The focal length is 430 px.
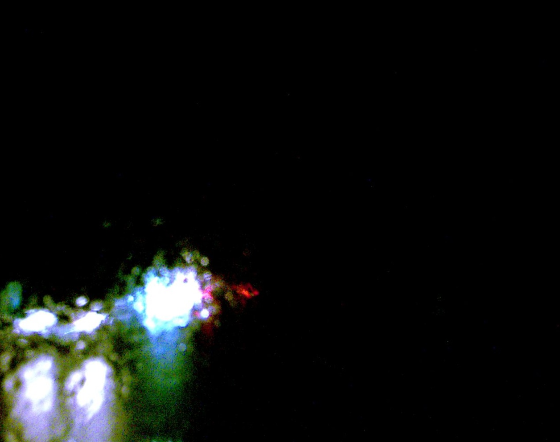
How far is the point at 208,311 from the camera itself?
24.3m

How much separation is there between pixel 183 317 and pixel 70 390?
13818 millimetres

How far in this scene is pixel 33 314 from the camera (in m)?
10.4

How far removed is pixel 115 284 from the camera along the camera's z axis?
36.8ft

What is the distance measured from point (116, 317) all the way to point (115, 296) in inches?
23.2

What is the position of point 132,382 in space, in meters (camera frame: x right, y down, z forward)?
(-2.30, 2.51, 6.37)

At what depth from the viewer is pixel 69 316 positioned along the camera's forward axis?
35.1 feet

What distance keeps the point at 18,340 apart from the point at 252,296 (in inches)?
1567

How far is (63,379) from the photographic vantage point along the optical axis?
1023cm

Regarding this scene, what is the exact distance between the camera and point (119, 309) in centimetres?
1134

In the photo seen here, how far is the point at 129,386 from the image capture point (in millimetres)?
6200

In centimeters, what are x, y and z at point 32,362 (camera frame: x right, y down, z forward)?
(-631, 353, 994)

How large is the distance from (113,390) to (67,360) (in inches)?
223

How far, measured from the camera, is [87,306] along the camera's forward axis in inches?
429

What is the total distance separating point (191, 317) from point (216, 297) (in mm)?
1917

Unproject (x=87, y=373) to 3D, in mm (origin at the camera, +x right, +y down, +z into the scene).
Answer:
(-5072, 3976, 10490)

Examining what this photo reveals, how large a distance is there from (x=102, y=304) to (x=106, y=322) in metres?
0.51

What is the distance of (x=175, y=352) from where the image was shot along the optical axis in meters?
9.39
